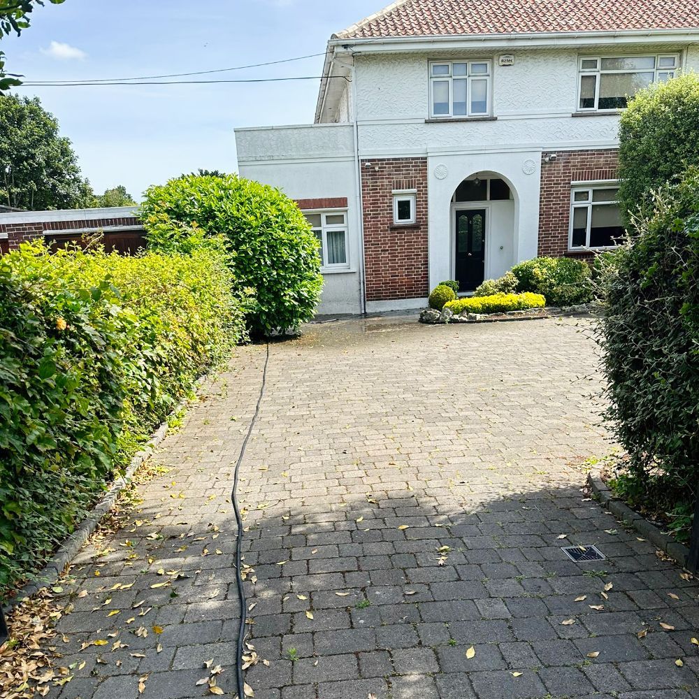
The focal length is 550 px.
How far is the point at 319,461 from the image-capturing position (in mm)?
5402

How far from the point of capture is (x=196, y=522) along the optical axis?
168 inches

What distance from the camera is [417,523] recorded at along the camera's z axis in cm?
412

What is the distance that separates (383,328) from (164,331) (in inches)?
316

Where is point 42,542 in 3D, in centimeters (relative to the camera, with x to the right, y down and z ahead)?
(-193, 121, 345)

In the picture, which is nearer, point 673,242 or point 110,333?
point 673,242

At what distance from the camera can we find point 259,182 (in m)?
15.1

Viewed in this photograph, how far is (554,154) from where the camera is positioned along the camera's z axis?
1559 centimetres

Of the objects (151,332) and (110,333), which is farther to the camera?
(151,332)

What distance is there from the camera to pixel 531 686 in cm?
258

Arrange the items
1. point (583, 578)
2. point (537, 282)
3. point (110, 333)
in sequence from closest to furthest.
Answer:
point (583, 578) < point (110, 333) < point (537, 282)

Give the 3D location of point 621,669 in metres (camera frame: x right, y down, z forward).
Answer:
(1.32, 1.55, 2.65)

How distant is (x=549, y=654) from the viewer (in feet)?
9.10

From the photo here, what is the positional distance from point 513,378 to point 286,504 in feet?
15.9

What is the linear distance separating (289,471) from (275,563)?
1.57m

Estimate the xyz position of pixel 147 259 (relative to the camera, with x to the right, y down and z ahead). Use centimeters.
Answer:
(-264, -118, 718)

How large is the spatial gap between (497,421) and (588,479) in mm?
1763

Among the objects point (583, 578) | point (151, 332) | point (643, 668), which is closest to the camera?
point (643, 668)

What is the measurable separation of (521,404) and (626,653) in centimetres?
435

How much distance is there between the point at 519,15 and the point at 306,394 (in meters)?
13.8

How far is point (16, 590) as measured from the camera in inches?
127

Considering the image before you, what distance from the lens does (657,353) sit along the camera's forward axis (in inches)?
144

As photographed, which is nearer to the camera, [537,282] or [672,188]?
[672,188]
